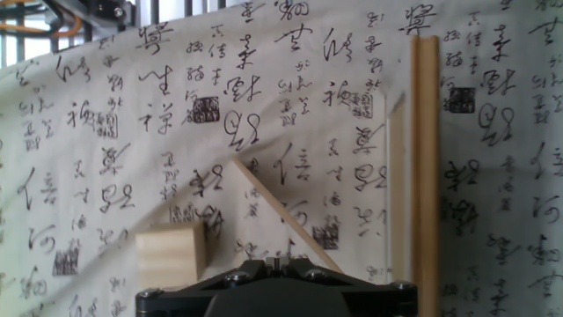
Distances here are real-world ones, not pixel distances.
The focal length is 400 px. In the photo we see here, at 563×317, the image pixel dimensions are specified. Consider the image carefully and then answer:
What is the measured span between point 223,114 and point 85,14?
0.183 metres

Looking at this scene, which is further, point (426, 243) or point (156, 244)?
point (156, 244)

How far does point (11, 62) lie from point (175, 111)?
20.0 centimetres

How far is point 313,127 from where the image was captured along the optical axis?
470 mm

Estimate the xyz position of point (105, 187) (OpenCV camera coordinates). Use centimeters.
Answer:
(-20.8, 3.9, 46.3)

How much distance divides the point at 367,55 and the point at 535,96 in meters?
0.206

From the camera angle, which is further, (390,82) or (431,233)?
(390,82)

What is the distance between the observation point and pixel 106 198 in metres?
0.463

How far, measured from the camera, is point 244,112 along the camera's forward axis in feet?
1.530

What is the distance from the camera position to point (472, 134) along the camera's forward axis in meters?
0.473

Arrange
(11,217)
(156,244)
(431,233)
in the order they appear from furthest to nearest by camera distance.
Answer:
(11,217), (156,244), (431,233)

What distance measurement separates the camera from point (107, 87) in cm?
46.4

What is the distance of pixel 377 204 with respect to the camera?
47.1cm

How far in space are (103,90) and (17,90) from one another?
3.87 inches

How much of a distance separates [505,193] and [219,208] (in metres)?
0.339

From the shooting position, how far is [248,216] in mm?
468

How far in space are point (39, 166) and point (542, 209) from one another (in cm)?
59.3

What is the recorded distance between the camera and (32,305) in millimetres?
463

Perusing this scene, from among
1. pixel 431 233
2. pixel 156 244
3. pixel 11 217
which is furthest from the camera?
pixel 11 217

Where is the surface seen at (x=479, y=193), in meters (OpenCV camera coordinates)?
(0.232, 0.046, 0.473)

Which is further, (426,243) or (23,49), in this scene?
(23,49)

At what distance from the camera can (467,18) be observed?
1.549ft

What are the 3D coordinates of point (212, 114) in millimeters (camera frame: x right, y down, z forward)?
(-84, -47, 465)
